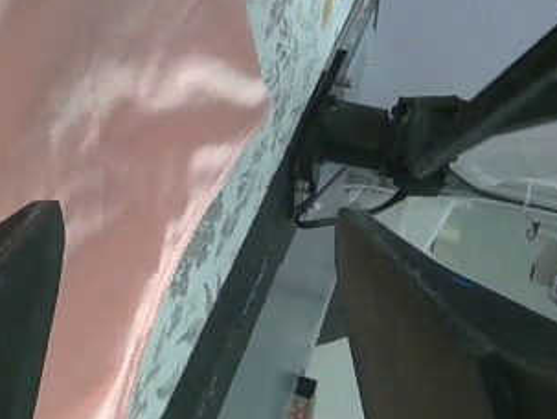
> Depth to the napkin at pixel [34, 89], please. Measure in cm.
20.5 cm
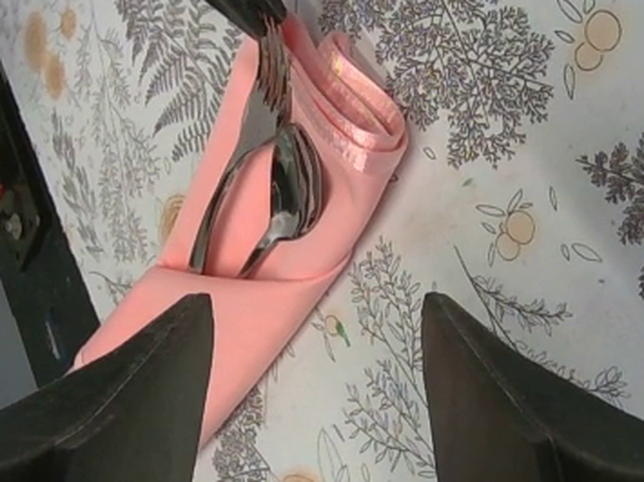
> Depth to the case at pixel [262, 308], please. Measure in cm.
28.1 cm
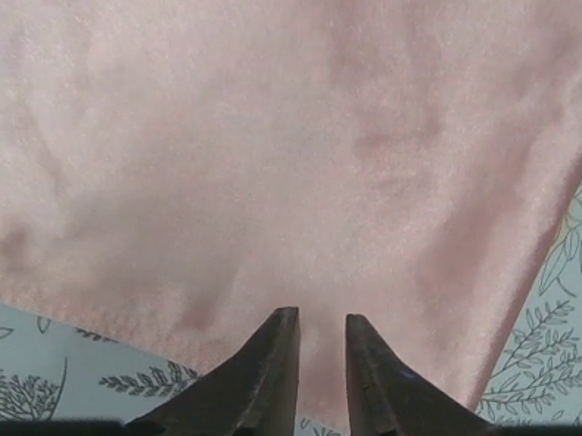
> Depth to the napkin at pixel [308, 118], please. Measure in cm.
16.5 cm
